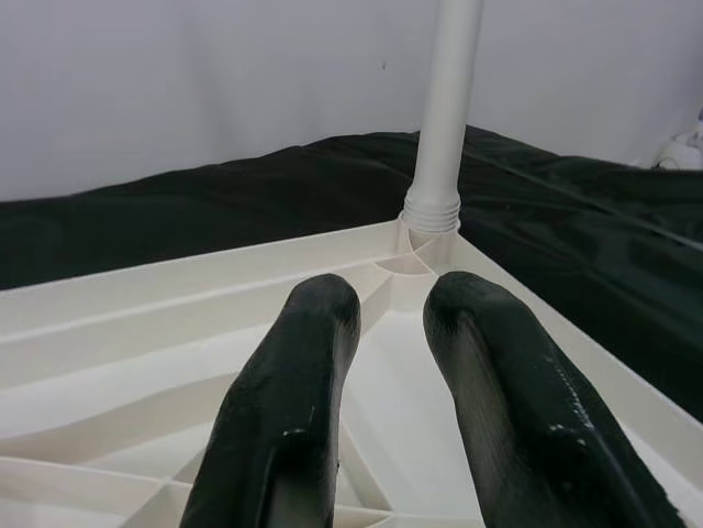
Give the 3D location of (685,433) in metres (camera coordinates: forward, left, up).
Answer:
(0.239, -0.176, -0.090)

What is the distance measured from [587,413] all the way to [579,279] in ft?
1.265

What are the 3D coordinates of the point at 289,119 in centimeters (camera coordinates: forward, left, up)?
(59.6, 8.9, 19.3)

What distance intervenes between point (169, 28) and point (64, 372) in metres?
0.370

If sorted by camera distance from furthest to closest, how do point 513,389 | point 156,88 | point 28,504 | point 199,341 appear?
point 156,88 → point 199,341 → point 28,504 → point 513,389

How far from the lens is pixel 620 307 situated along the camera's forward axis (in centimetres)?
36.8

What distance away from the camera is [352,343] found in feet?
0.293

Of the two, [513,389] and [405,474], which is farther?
[405,474]

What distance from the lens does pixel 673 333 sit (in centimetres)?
33.6

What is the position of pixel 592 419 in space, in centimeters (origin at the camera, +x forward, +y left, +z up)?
(6.0, -3.2, -2.1)

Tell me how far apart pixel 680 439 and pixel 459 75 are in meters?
0.269

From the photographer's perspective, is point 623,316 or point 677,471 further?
point 623,316

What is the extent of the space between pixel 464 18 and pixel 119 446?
1.138 ft

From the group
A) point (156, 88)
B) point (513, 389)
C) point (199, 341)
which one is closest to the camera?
point (513, 389)

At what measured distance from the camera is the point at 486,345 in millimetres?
69

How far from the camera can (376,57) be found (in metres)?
0.636

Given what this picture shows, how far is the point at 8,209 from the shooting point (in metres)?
0.476

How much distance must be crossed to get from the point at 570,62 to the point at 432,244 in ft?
2.074

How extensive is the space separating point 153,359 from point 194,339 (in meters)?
0.029

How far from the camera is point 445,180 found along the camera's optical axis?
1.204 ft

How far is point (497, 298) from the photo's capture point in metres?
0.081

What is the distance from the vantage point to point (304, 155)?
2.115 feet

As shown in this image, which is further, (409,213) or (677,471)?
(409,213)
